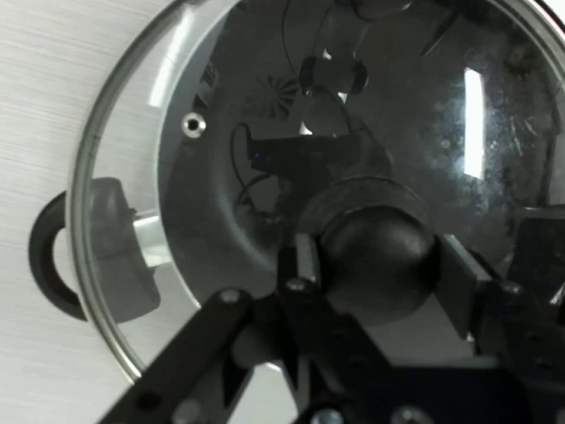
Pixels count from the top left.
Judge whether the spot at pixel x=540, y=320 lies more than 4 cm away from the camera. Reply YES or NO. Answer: YES.
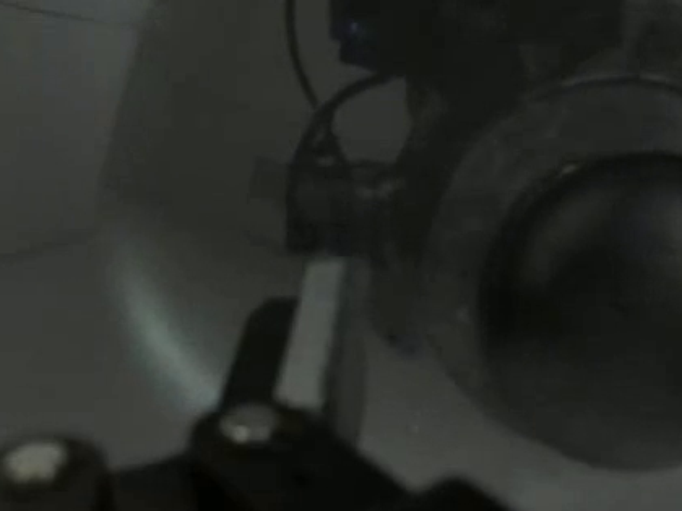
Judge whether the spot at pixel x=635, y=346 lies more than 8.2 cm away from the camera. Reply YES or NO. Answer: YES.
